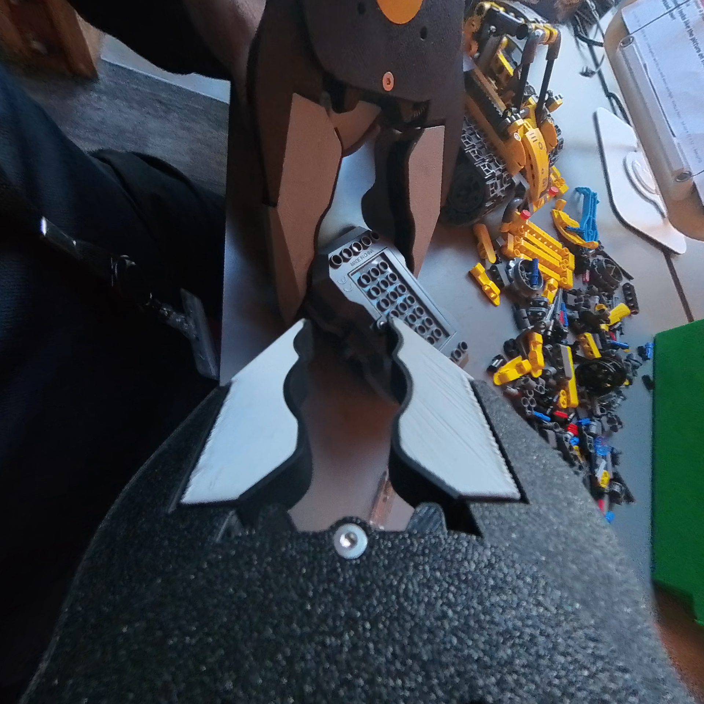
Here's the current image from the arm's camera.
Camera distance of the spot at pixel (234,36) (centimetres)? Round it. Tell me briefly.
14 centimeters, roughly.

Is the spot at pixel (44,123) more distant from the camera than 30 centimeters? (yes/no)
no

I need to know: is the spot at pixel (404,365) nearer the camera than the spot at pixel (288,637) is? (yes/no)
no

